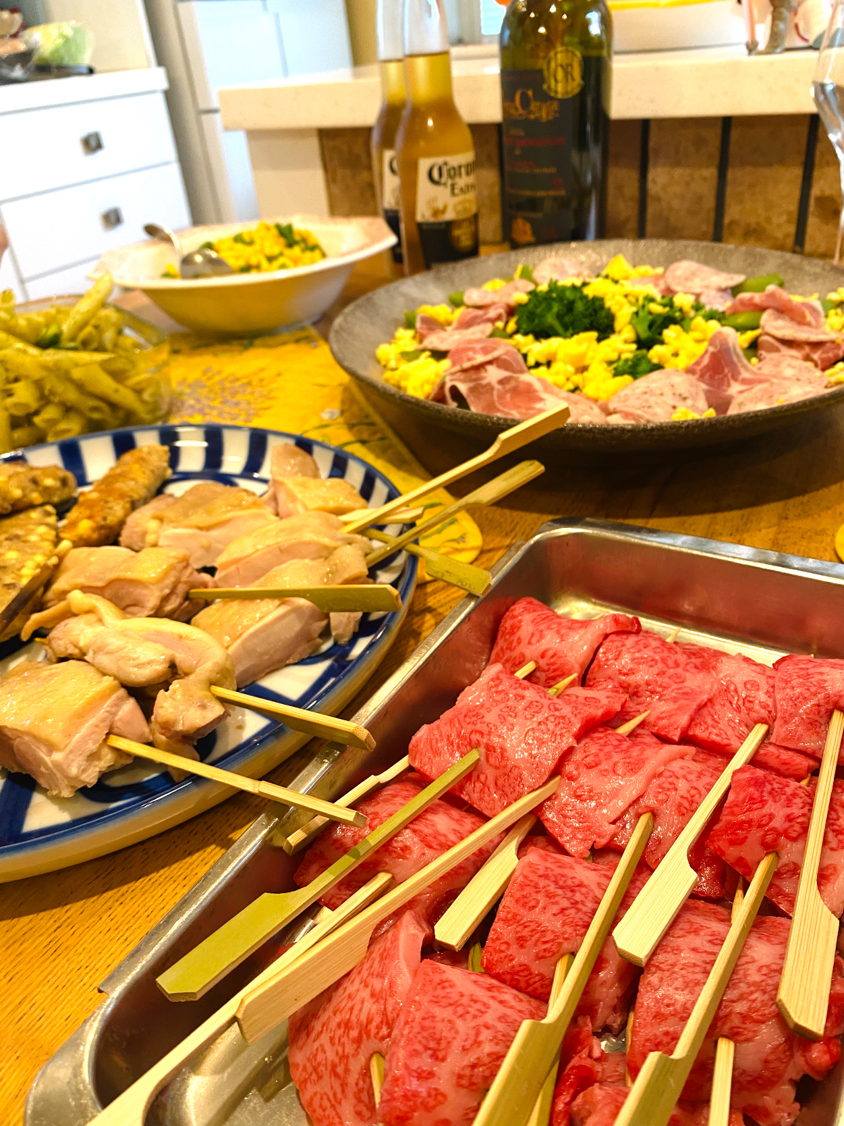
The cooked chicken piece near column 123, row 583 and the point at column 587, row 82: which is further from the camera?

The point at column 587, row 82.

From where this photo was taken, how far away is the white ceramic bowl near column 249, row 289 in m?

0.653 meters.

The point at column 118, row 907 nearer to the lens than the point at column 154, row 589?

Yes.

